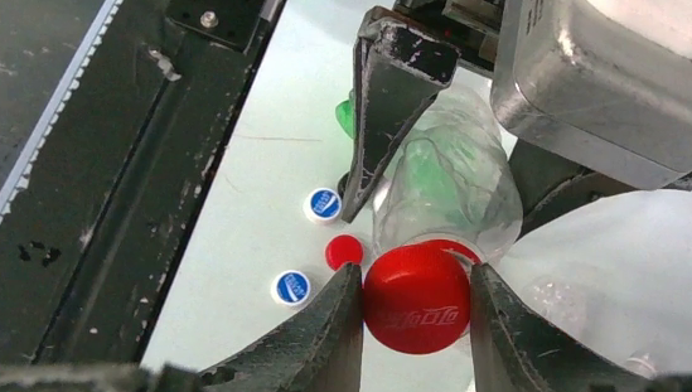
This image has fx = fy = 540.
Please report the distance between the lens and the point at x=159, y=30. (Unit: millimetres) 494 mm
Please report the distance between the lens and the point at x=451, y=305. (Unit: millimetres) 139 mm
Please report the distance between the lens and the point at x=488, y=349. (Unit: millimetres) 103 mm
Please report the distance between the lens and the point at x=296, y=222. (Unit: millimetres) 474 mm
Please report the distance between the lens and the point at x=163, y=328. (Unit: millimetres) 431 mm
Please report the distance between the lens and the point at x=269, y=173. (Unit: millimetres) 481 mm
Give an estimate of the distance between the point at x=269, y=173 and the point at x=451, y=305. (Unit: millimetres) 358 mm
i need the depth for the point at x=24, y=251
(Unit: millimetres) 423 mm
